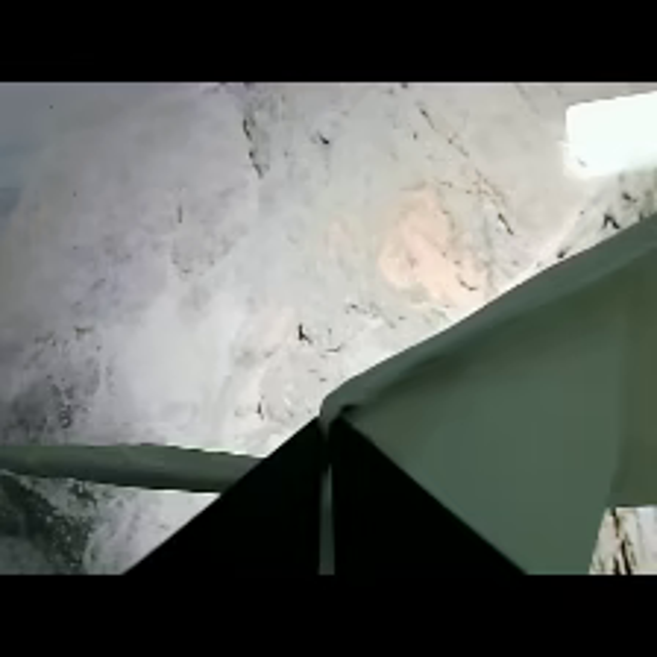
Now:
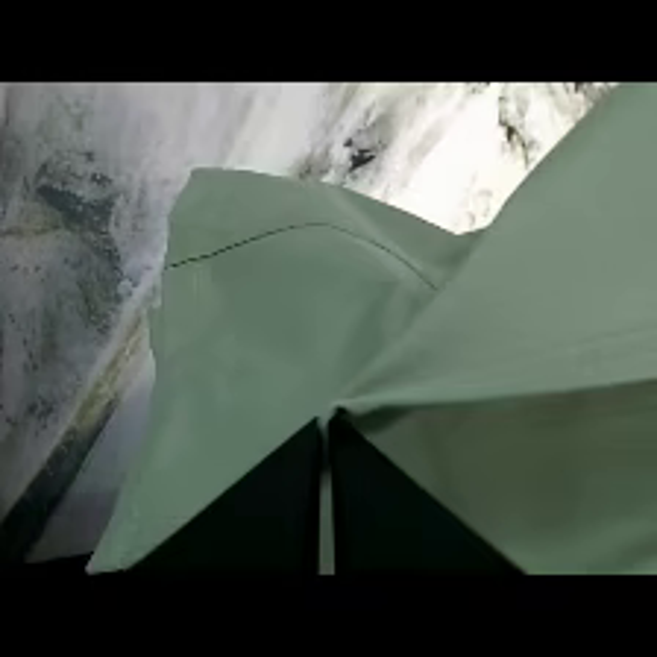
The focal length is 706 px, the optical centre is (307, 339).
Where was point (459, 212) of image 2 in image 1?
out of view
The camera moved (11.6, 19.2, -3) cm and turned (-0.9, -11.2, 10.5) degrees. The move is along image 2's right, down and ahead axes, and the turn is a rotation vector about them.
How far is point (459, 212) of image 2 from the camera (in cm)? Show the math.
Match in image 1: out of view, so can't triangulate
Estimated depth ≈ 34.7 cm
